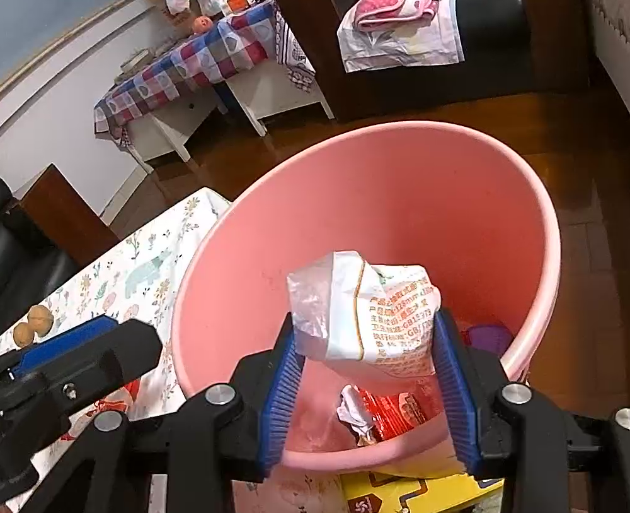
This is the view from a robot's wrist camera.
What is the depth value of the spot at pixel (x=627, y=144), in cm? Number only.
69.5
whether the spot at pixel (x=383, y=7) is farther from the viewer than the spot at pixel (x=181, y=270)
Reply YES or NO.
YES
distance from camera to the spot at pixel (x=166, y=276), in cm? Number only.
33.2
Need depth of the spot at pixel (x=414, y=358) from the camera. Answer in cm. Number only.
11.3
How far into the scene is the spot at pixel (x=457, y=73), counting from the camera, in cm? Number only.
101.0
How far does the spot at pixel (x=353, y=206) lie from the point of view of this shot, in cm? Number only.
29.9
